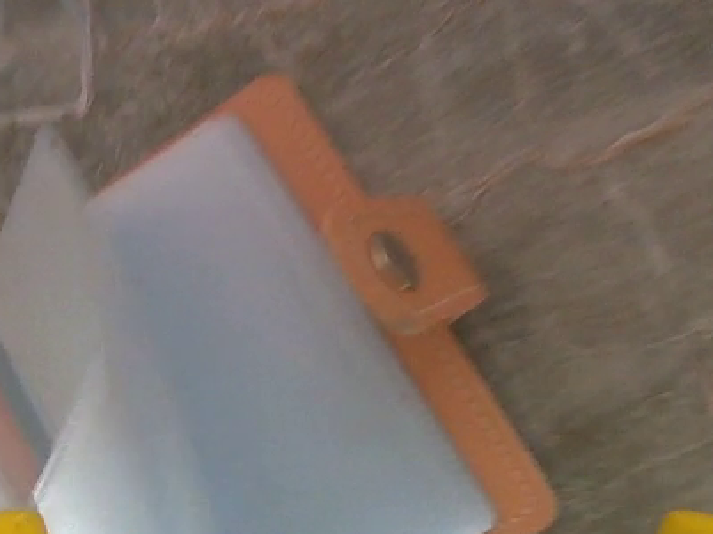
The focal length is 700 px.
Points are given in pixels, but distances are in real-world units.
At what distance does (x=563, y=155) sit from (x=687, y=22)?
0.117 ft

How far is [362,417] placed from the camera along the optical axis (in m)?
0.134

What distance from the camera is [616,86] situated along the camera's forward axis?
139 millimetres

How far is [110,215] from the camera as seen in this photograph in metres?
0.142

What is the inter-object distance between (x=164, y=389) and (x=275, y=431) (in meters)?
0.024

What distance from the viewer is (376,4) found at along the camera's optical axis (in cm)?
14.7

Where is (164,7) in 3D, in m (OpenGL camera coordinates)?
(-0.043, 0.057, -0.154)

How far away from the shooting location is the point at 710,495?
131 mm

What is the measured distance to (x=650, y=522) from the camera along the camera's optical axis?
5.18 inches

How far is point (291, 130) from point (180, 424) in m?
0.063

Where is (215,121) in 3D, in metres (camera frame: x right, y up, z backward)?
(-0.029, 0.030, -0.142)

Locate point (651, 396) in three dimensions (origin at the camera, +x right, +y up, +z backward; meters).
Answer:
(0.057, -0.025, -0.133)

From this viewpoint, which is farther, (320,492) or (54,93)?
(54,93)

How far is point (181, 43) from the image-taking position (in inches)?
6.00

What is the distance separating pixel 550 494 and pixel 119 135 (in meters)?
0.117

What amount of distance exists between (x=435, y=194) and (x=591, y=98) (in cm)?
3.6

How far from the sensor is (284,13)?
0.150m

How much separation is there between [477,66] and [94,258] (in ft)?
0.288

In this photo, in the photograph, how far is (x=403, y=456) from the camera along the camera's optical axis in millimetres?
134

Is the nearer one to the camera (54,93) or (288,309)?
(288,309)
